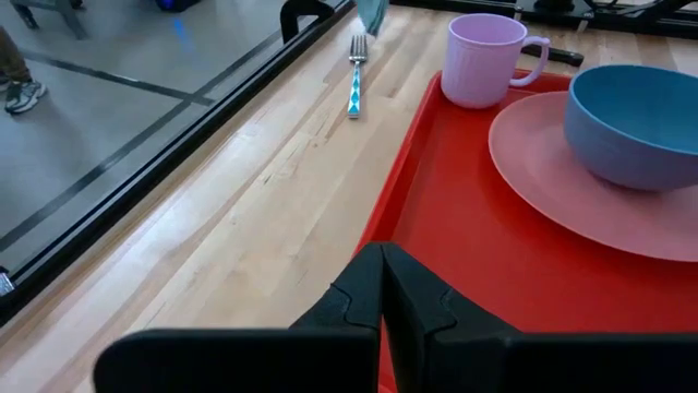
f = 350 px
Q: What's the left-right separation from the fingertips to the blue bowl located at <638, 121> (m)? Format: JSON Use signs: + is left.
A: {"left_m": -0.319}
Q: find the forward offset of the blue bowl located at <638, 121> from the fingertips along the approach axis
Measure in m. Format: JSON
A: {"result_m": 0.313}
